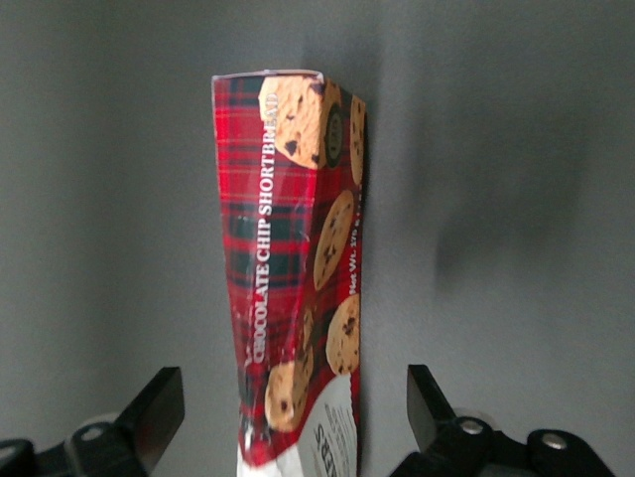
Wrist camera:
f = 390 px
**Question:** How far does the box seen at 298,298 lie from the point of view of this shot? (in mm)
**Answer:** Roughly 141 millimeters.

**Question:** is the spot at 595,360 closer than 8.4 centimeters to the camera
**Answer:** nope

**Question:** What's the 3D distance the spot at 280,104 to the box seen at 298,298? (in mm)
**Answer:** Somewhere around 67 millimeters.

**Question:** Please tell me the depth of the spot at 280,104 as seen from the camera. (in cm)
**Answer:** The depth is 12.5 centimeters.

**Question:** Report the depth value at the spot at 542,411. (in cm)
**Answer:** Maybe 20.8 centimeters.

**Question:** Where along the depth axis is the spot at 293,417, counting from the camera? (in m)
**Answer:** The depth is 0.147 meters.

